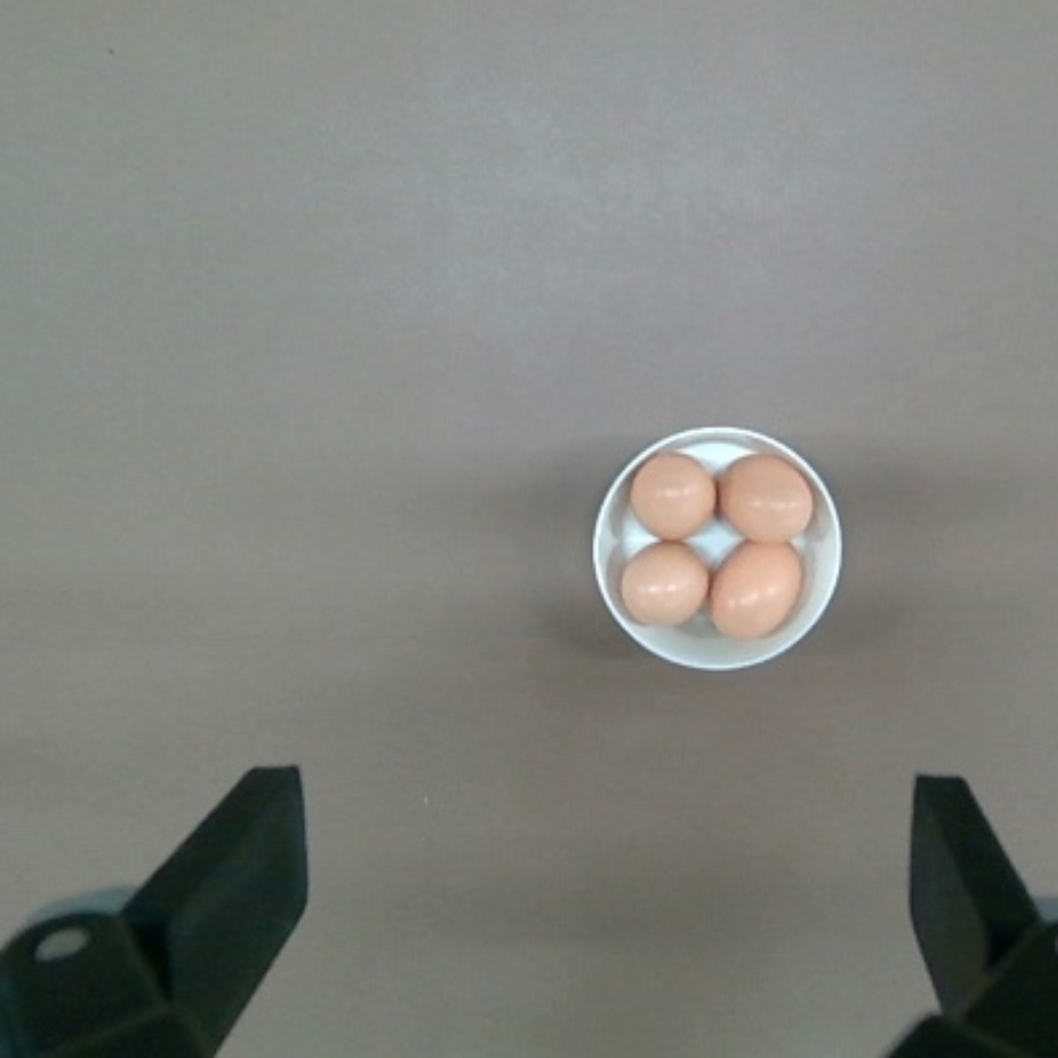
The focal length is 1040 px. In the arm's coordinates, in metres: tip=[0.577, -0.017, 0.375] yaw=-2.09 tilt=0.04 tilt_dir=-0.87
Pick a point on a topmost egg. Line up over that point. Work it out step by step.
Topmost egg: at (669, 484)
Where the gripper would land: (646, 494)
Offset right in the picture ~ 0.011 m
Offset up in the picture ~ 0.005 m
Picture right, in the arm's axes = (cos(yaw), sin(yaw)) = (cos(-2.09), sin(-2.09)) = (-0.496, -0.868)
Picture up, in the arm's axes = (-sin(yaw), cos(yaw)) = (0.868, -0.496)
Move = offset right * picture right + offset up * picture up = 0.011 * (-0.496, -0.868) + 0.005 * (0.868, -0.496) = (-0.001, -0.012) m
Goal = tip + move = (0.577, -0.017) + (-0.001, -0.012) = (0.576, -0.029) m
Distance to move = sqrt((-0.001)**2 + (-0.012)**2) = 0.012 m
Lined up before the move (within 0.02 m)? 0.012 < 0.02, so yes
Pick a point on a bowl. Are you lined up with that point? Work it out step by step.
Bowl: at (693, 645)
Where the gripper would land: (646, 494)
Offset right in the picture ~ 0.021 m
Offset up in the picture ~ -0.078 m
Picture right, in the arm's axes = (cos(yaw), sin(yaw)) = (cos(-2.09), sin(-2.09)) = (-0.496, -0.868)
Picture up, in the arm's axes = (-sin(yaw), cos(yaw)) = (0.868, -0.496)
Move = offset right * picture right + offset up * picture up = 0.021 * (-0.496, -0.868) + (-0.078) * (0.868, -0.496) = (-0.078, 0.020) m
Goal = tip + move = (0.577, -0.017) + (-0.078, 0.020) = (0.499, 0.003) m
Distance to move = sqrt((-0.078)**2 + 0.020**2) = 0.081 m
Lined up (within 0.02 m)? 0.081 >= 0.02, so no
